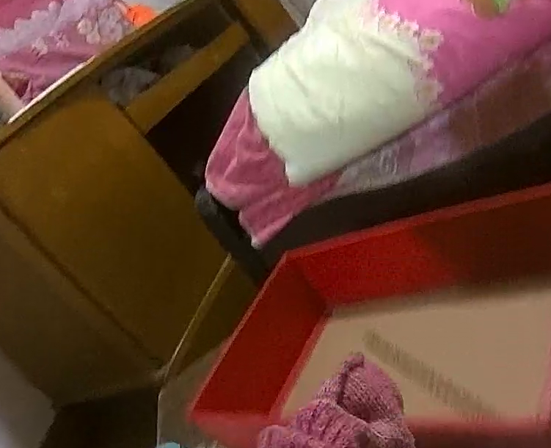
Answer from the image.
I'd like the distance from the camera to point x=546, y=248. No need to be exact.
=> Around 35 centimetres.
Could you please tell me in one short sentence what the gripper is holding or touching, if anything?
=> A pink knitted item is at the bottom edge, but I can't tell whether the gripper is holding it.
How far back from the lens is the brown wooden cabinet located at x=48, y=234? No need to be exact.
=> 85 centimetres from the camera.
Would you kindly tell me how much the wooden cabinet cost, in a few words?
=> Can't tell from the photo.
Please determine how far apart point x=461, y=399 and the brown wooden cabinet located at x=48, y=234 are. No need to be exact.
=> Straight line: 73 centimetres.
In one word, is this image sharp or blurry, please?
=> Blurry
